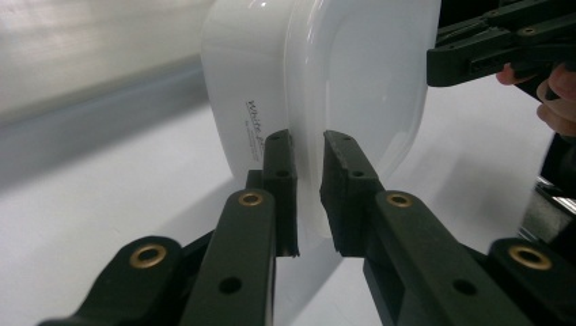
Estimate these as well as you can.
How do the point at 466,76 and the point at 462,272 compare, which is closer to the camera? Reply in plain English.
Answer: The point at 466,76 and the point at 462,272 differ in depth, and the closer of them is the point at 462,272.
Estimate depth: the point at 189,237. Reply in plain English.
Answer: The range from the camera to the point at 189,237 is 17.8 centimeters.
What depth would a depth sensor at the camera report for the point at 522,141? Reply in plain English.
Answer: The point at 522,141 is at a depth of 35.5 centimeters.
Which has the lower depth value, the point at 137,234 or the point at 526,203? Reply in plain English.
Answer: Looking at the point at 137,234 and the point at 526,203, the camera sits closer to the point at 137,234.
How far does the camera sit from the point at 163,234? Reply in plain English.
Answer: The camera depth at the point at 163,234 is 17.4 centimeters.
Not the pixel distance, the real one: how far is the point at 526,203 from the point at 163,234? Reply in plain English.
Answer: The point at 526,203 and the point at 163,234 are 33.5 centimeters apart.
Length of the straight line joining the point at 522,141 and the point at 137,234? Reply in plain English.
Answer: The direct distance between the point at 522,141 and the point at 137,234 works out to 42.0 centimeters.
